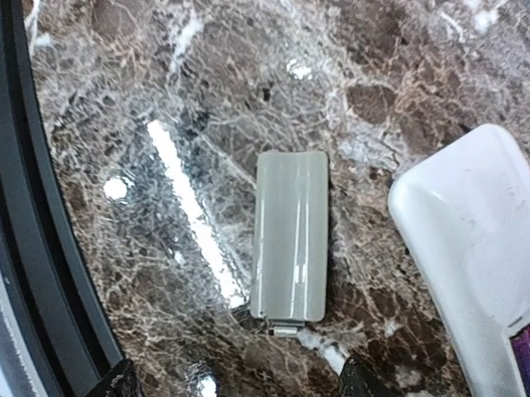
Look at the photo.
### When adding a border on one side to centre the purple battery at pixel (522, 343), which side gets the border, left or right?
right

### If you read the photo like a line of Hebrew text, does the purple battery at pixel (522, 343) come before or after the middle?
before

